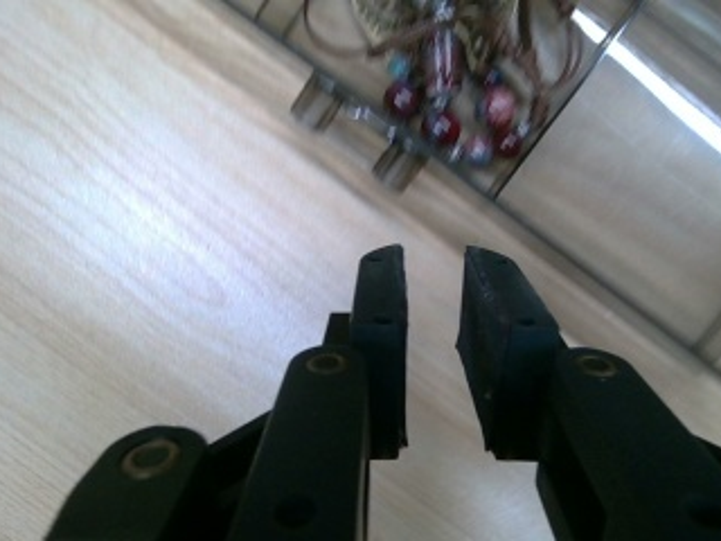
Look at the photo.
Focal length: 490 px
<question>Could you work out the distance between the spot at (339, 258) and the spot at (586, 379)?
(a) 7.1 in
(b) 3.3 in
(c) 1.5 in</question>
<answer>b</answer>
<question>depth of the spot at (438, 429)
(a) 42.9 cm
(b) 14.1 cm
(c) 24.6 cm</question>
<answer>b</answer>
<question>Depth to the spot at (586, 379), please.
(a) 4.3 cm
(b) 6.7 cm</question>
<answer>b</answer>
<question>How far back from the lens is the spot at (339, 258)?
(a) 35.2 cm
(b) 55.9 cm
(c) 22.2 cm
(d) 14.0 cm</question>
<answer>d</answer>
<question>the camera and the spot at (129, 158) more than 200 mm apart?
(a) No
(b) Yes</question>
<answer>a</answer>
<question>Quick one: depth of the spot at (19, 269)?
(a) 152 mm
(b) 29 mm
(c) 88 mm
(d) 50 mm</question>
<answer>a</answer>
